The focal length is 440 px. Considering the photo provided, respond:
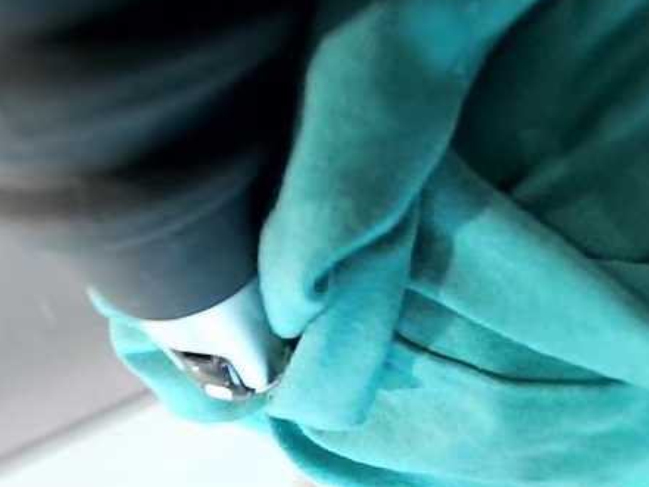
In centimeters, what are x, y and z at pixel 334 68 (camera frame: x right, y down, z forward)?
(0.2, -2.5, 6.5)

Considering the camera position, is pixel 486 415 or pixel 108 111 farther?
pixel 486 415

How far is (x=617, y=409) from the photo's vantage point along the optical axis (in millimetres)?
83

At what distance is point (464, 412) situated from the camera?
0.09 m

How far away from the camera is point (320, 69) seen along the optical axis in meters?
0.07

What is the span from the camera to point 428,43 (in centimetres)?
6.4

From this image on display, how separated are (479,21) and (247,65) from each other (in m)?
0.03

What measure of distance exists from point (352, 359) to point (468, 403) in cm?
2.7

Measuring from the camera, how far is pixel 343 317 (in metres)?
0.07

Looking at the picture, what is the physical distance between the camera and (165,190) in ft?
0.23

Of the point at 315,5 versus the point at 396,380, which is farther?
the point at 396,380

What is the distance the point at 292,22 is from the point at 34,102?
0.112 ft

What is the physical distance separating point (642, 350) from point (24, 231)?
10.5 cm

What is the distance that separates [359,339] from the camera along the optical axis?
0.248 feet

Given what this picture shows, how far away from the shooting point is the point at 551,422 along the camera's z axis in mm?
85

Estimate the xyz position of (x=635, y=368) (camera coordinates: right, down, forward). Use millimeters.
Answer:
(55, 22, 76)

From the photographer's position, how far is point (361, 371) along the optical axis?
0.261 feet

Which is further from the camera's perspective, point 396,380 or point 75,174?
point 396,380

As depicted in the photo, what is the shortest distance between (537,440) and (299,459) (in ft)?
0.19

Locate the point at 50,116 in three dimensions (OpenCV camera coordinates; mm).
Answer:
(-34, -16, 57)

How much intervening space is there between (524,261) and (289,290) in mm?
39
